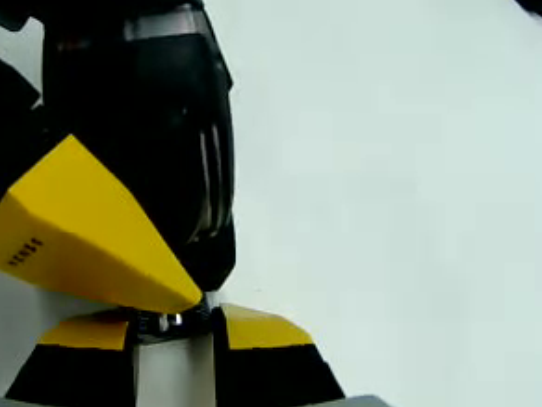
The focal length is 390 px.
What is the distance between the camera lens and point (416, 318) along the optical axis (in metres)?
0.14

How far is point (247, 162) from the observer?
16.3 centimetres

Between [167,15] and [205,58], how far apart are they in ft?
0.04

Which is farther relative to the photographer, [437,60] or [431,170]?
[437,60]

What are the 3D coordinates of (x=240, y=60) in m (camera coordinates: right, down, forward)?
(-0.014, -0.071, 0.189)

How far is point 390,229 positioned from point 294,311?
2.09 inches

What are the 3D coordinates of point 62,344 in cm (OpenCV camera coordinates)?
(-4.5, 3.5, 7.9)

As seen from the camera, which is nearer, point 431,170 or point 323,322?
point 323,322

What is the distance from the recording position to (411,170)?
176mm

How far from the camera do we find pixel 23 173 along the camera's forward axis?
0.06 metres

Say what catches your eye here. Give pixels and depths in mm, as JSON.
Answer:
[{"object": "tape measure", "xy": [160, 116], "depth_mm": 76}]

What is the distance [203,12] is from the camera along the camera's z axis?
0.274ft

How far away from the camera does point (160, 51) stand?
7.6cm

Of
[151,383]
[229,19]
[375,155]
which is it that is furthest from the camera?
[229,19]

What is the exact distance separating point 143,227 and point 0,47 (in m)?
0.18

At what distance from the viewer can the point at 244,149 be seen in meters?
0.17

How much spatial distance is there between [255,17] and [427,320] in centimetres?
17.9

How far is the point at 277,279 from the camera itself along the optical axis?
143 mm
